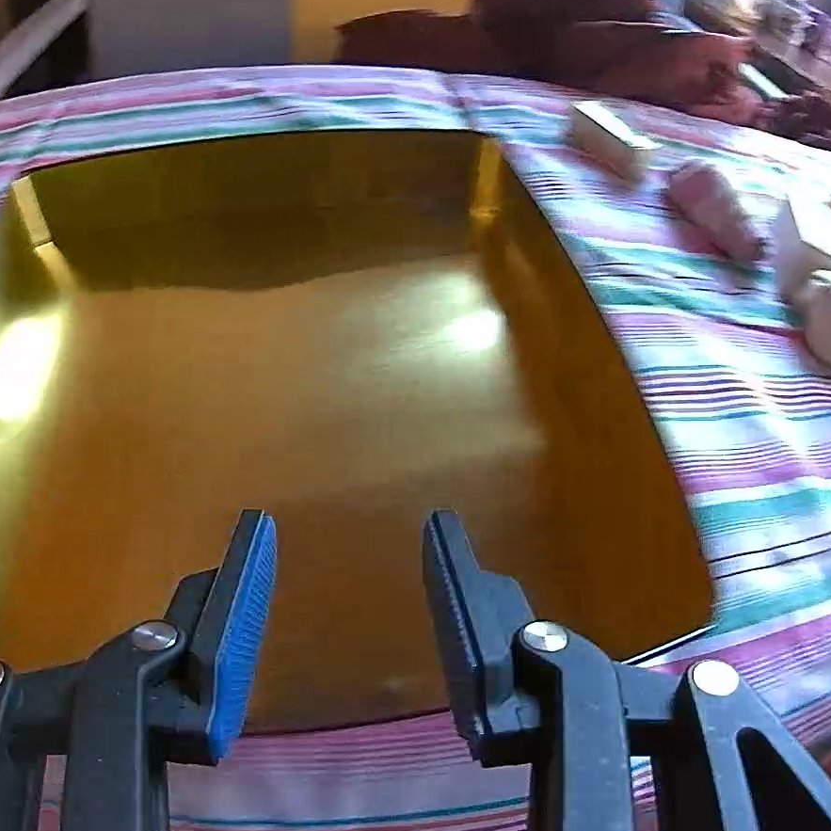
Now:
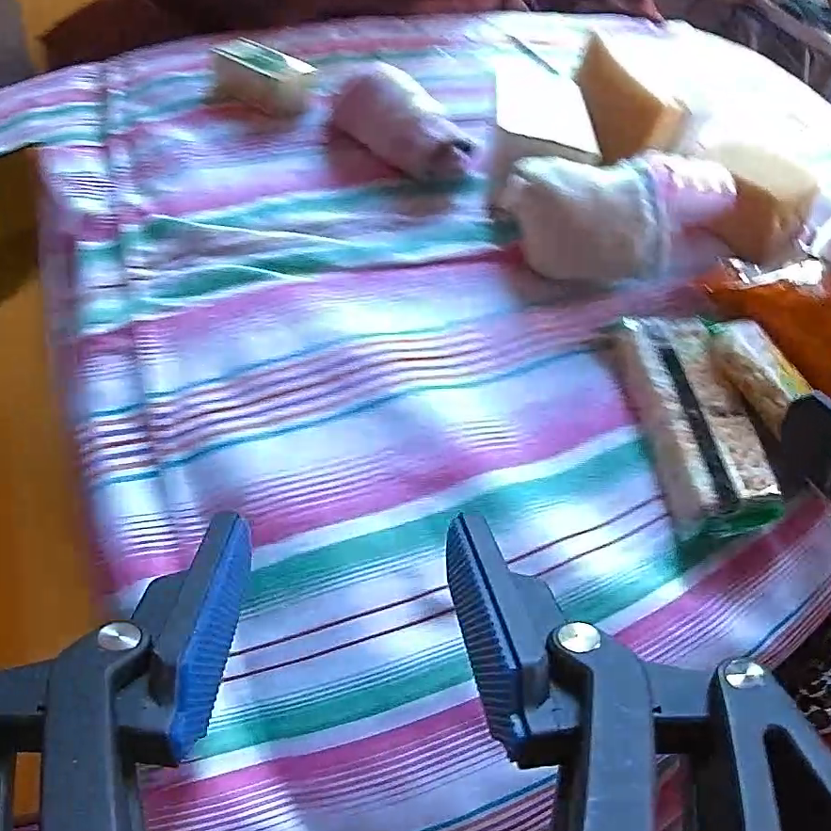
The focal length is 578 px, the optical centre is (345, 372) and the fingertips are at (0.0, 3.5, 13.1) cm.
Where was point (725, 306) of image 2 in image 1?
out of view
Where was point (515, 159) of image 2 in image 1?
[815, 268]
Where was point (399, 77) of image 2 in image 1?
[729, 177]
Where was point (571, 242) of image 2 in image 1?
out of view
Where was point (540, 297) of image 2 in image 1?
[817, 371]
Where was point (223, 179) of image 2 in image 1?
[603, 216]
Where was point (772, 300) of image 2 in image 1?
out of view
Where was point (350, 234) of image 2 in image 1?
[701, 289]
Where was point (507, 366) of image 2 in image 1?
[808, 412]
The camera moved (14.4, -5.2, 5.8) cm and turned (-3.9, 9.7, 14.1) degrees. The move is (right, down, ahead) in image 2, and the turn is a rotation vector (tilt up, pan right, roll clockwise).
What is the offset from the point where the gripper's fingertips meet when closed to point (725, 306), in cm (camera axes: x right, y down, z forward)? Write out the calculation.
Match in image 1: out of view, so can't triangulate
Depth by eye ≈ 24.4 cm
Right of the camera ≈ 19.1 cm
Down from the camera ≈ -3.3 cm
From the fingertips = (right, down, depth) - fingertips = (19.1, -3.3, 24.4) - (0.0, 3.5, 13.1) = (19.1, -6.8, 11.3) cm
Is that point where the fingertips would close? no
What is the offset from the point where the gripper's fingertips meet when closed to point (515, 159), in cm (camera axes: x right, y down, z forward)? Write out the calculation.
Match in image 1: (815, 268)
Lens distortion: too large to triangulate
Depth by eye ≈ 27.3 cm
Right of the camera ≈ 8.7 cm
Down from the camera ≈ -10.9 cm
From the fingertips = (right, down, depth) - fingertips = (8.7, -10.9, 27.3) - (0.0, 3.5, 13.1) = (8.7, -14.4, 14.2) cm
Is that point where the fingertips would close? no
